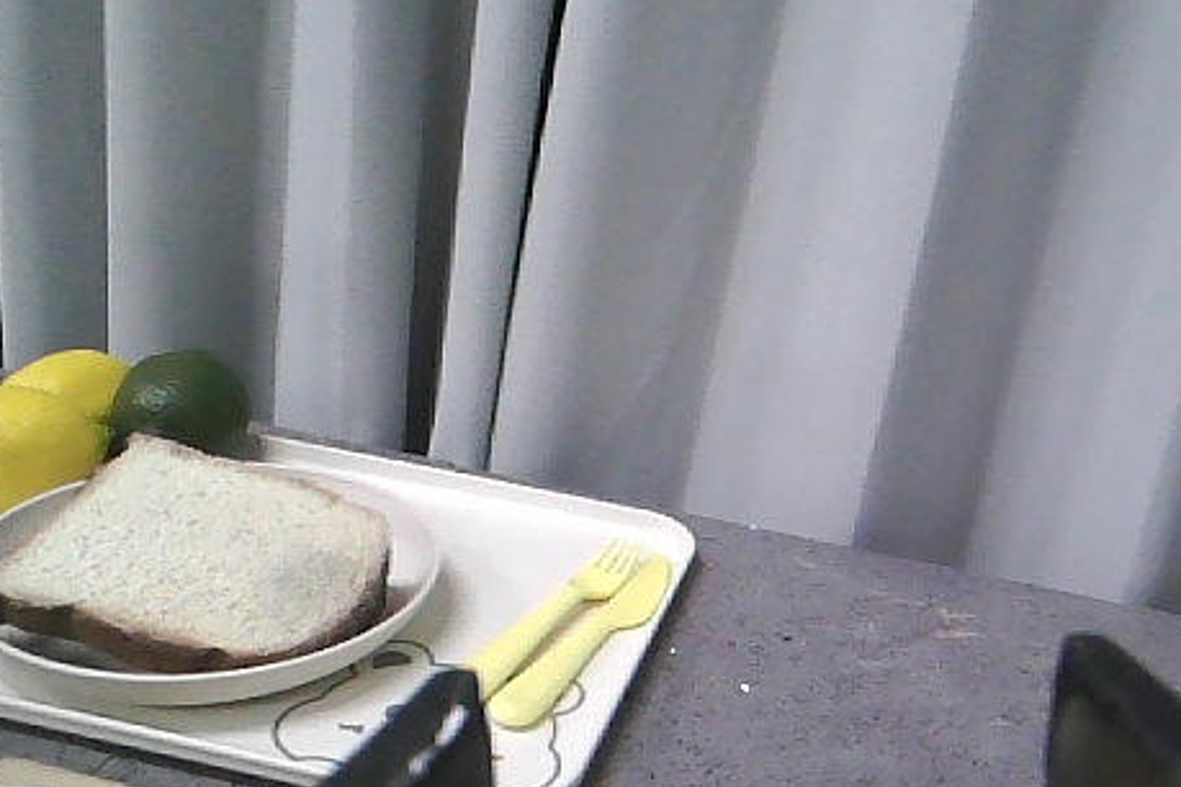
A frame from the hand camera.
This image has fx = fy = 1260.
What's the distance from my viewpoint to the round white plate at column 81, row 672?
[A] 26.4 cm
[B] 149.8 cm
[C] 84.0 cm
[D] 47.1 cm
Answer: D
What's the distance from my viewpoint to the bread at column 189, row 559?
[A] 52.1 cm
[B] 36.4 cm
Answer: A
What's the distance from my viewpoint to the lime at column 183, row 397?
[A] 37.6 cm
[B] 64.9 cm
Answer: B
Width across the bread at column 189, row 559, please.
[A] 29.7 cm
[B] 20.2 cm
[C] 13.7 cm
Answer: C
